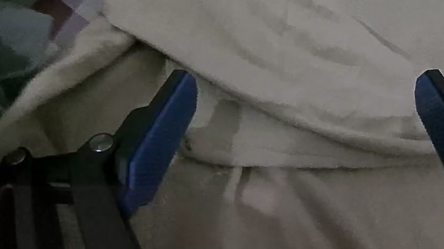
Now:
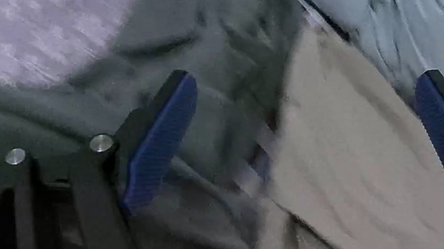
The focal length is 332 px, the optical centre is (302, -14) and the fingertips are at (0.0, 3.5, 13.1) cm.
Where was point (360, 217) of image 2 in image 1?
[276, 35]
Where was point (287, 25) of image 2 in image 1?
out of view
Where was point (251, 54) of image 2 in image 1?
out of view
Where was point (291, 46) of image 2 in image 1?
out of view
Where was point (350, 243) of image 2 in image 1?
[256, 77]
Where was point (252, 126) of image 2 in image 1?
out of view
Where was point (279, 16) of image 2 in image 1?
out of view
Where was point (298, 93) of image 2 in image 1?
out of view
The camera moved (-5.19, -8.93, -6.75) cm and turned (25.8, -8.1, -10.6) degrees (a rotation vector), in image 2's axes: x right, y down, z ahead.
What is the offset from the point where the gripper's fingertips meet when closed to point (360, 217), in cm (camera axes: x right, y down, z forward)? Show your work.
In image 1: (276, 35)
Lens distortion: too large to triangulate
Estimated depth ≈ 23.7 cm
Right of the camera ≈ 5.1 cm
Down from the camera ≈ 20.3 cm
From the fingertips = (right, down, depth) − fingertips = (5.1, 20.3, 23.7) − (0.0, 3.5, 13.1) = (5.1, 16.8, 10.6) cm
Between the fingers? no
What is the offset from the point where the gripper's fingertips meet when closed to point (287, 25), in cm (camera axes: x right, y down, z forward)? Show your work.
In image 1: out of view, so can't triangulate
Estimated depth ≈ 35.5 cm
Right of the camera = (x − centre x) × depth ÷ focal length = (287 − 302) × 35.5 ÷ 332 = -1.6 cm
Down from the camera = (y − centre y) × depth ÷ focal length = (25 − (-14)) × 35.5 ÷ 332 = 4.2 cm
From the fingertips = (right, down, depth) − fingertips = (-1.6, 4.2, 35.5) − (0.0, 3.5, 13.1) = (-1.6, 0.7, 22.4) cm
Between the fingers? no
